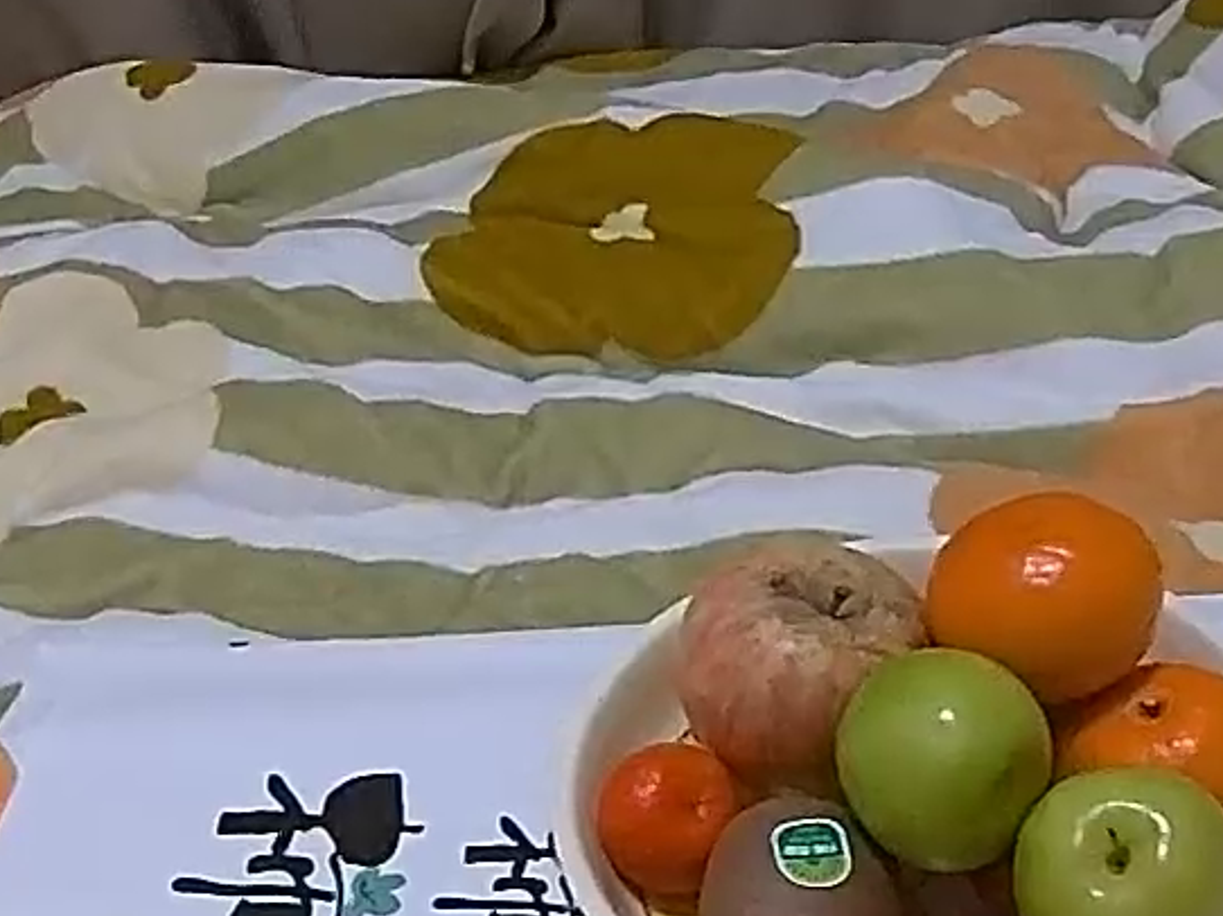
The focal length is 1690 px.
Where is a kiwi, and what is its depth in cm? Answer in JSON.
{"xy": [802, 914], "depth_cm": 38.5}
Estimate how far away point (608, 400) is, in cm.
97.2
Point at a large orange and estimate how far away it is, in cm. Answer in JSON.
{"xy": [1052, 578], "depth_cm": 41.8}
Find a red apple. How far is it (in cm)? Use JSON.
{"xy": [788, 628], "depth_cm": 42.6}
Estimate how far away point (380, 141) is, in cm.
122.1
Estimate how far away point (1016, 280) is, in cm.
97.8
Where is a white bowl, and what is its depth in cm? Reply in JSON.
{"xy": [626, 711], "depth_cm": 46.4}
